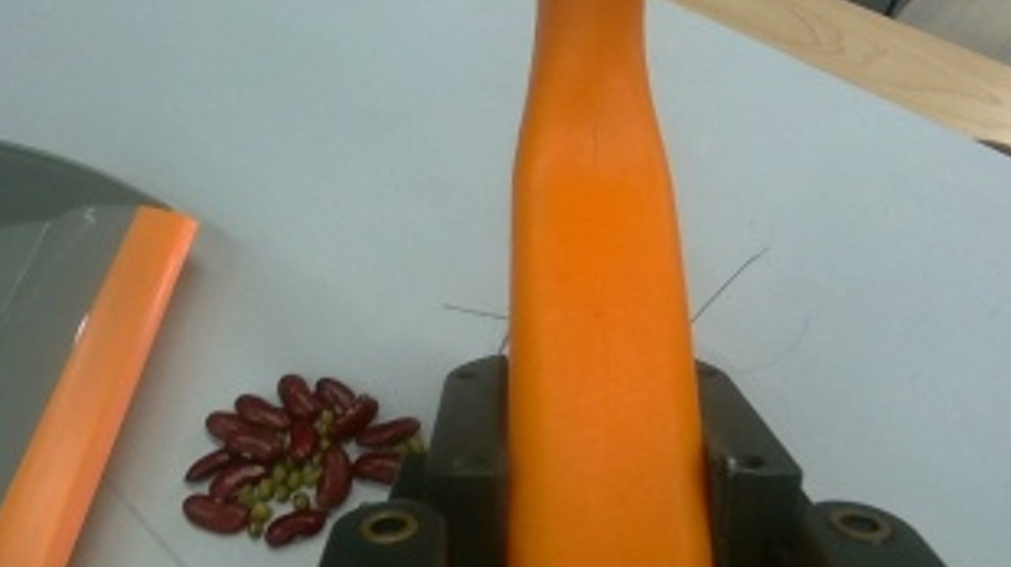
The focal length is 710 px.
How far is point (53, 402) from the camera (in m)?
0.180
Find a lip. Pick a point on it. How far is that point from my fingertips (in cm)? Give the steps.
Where the fingertips would meet: pixel (573, 415), depth ~ 11.2 cm
Lip: pixel (57, 474), depth ~ 17.1 cm
Ahead = object depth - fingertip depth = 17.1 - 11.2 = 5.9 cm
Right of the fingertips ~ -12.1 cm
Down from the fingertips ~ 1.8 cm
Distance = sqrt(ahead**2 + right**2 + down**2) = sqrt(5.9**2 + (-12.1)**2 + 1.8**2) = 13.6 cm
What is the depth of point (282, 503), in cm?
18.2
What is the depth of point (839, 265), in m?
0.235
